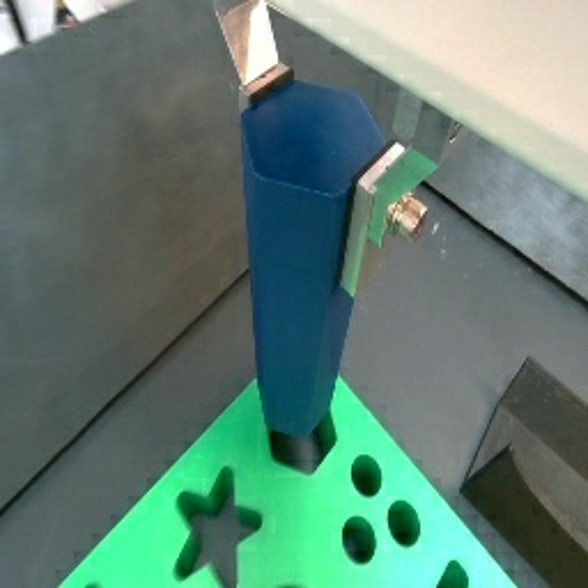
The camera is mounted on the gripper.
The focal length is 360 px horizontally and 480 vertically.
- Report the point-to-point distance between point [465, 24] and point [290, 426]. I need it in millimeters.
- Roughly 174 millimeters
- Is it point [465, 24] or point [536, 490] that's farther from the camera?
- Point [536, 490]
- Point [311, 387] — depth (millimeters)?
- Roughly 178 millimeters
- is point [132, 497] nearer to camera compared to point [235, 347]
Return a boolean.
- True
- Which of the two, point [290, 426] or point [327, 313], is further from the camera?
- Point [290, 426]
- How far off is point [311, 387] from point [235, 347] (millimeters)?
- Roughly 184 millimeters
